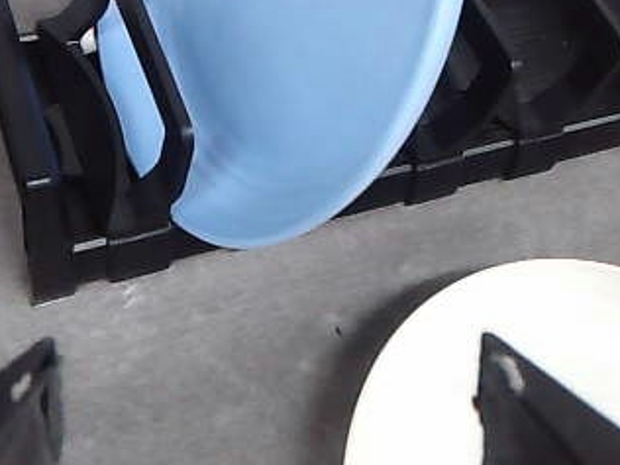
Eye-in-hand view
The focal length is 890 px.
Prompt: What's the extra depth of the spot at pixel (479, 34) beyond the spot at pixel (0, 4) (centimeters)?
Response: 4.9 centimeters.

Prompt: Is the spot at pixel (328, 281) more than 10 centimeters from where the picture was taken? Answer yes or no.
Response: Yes.

Prompt: how far between the spot at pixel (0, 4) and the spot at pixel (150, 314)
Measure in centimeters.
Response: 12.7 centimeters.

